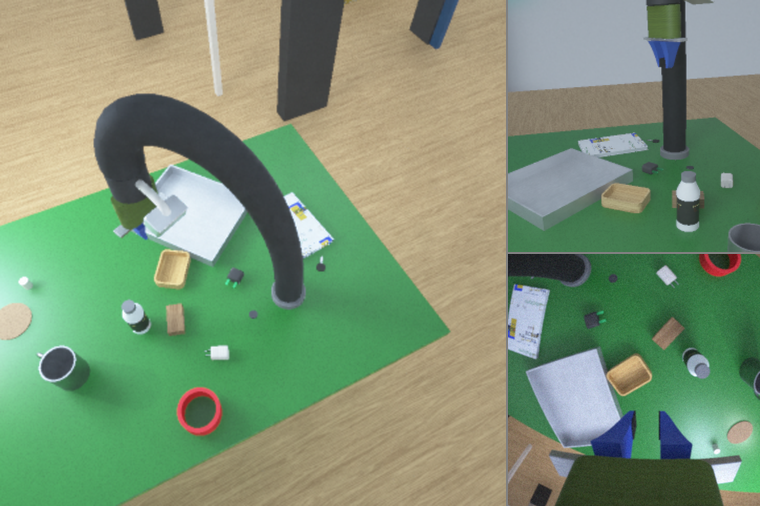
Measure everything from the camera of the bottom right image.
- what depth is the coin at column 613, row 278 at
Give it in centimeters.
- Close to 39.2 cm.
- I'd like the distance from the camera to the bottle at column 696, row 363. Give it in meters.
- 0.350 m, roughly.
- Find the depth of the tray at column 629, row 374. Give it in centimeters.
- The tray at column 629, row 374 sits about 48.0 cm away.
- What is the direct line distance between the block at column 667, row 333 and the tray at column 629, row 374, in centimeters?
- That's roughly 15.0 cm.
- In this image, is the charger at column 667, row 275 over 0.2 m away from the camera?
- yes
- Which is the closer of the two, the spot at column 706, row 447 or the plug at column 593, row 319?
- the plug at column 593, row 319
